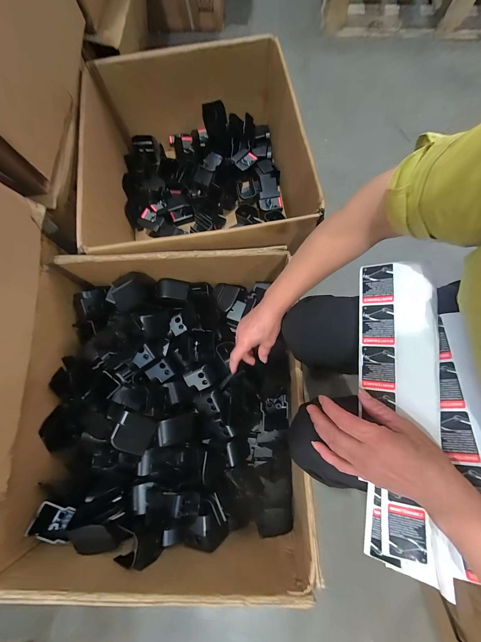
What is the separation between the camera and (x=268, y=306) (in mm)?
396

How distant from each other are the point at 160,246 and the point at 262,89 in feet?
2.197

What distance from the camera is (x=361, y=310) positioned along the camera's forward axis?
327mm

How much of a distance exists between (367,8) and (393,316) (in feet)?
5.229

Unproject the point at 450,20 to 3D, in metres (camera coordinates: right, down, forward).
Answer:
(0.887, -1.268, 1.074)

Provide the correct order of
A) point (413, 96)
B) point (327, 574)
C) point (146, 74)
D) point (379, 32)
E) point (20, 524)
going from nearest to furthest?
1. point (20, 524)
2. point (327, 574)
3. point (146, 74)
4. point (413, 96)
5. point (379, 32)

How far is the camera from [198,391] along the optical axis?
0.602 metres

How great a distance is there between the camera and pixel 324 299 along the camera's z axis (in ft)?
1.319

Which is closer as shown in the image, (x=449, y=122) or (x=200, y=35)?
(x=449, y=122)

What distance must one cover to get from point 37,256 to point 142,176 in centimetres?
50.4

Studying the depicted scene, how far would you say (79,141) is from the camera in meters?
0.642

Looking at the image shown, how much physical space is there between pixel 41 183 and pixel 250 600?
33.94 inches

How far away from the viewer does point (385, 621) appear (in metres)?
0.593

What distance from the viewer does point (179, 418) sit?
1.747ft

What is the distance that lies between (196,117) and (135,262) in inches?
25.92

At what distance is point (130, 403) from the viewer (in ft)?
1.755

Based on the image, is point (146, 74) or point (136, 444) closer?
point (136, 444)

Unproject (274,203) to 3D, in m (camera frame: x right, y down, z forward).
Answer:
(0.108, -0.372, 0.803)

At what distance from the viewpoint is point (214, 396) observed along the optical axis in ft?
1.925

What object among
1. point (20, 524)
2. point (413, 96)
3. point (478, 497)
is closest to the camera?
point (478, 497)

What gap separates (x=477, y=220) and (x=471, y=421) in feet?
0.664

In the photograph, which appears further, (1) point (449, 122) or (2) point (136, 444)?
(1) point (449, 122)

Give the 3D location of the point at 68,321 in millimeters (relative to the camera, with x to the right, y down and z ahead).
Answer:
(-414, 0, 613)
